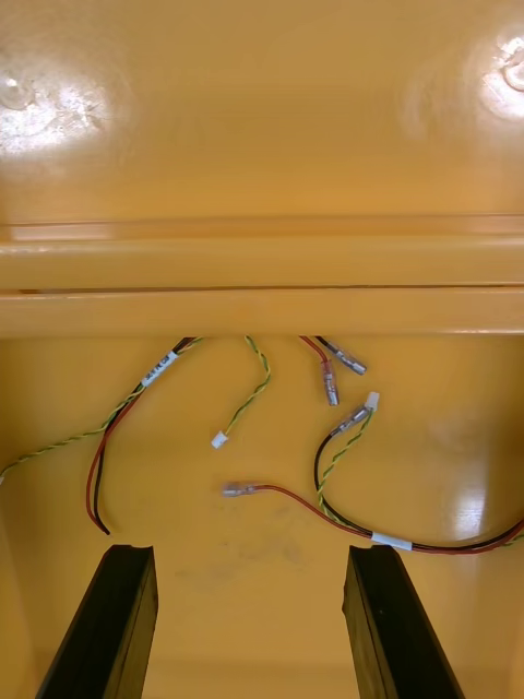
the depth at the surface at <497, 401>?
Roughly 208 millimeters.

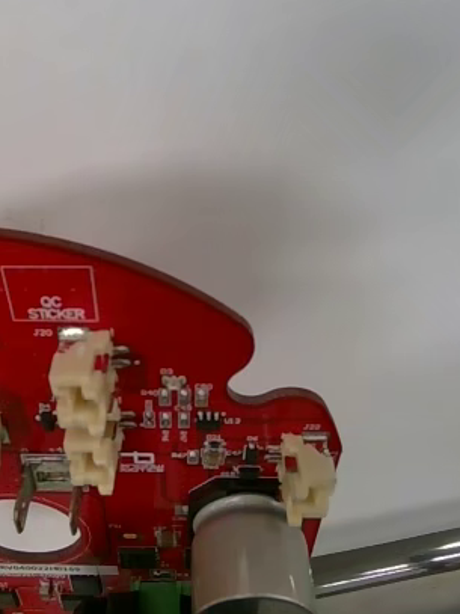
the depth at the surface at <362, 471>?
Roughly 152 millimeters.

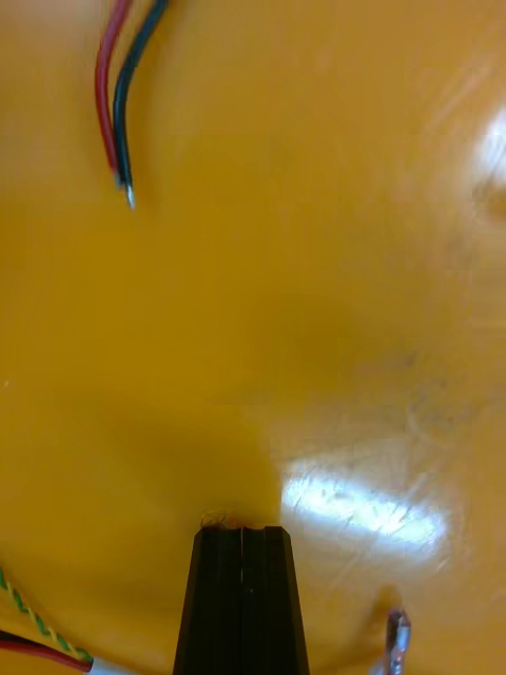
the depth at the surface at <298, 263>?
Roughly 81 millimeters.

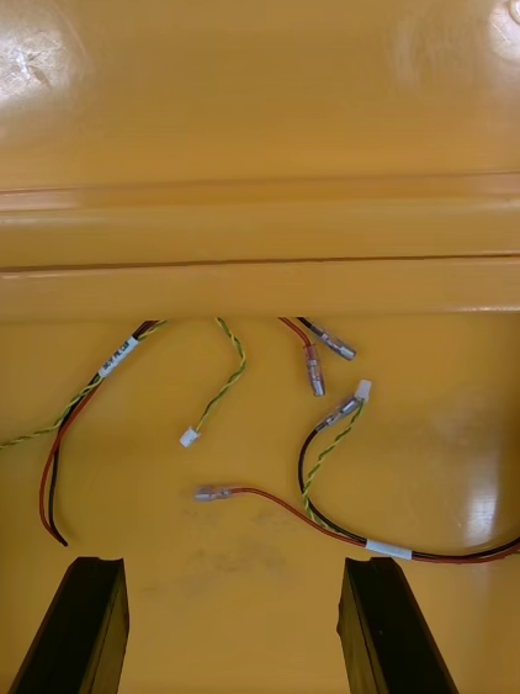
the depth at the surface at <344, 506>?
Roughly 229 millimeters.

